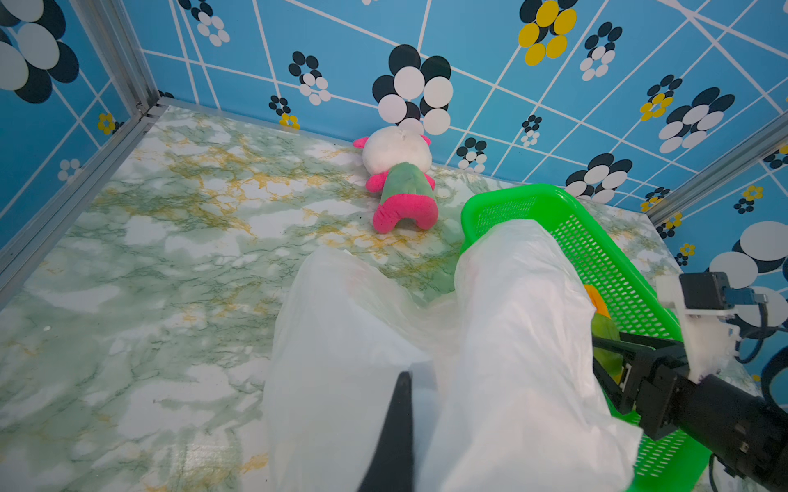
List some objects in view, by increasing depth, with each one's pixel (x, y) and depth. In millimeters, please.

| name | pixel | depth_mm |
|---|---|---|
| green plastic basket | [675, 463] | 281 |
| pink plush toy | [397, 159] | 455 |

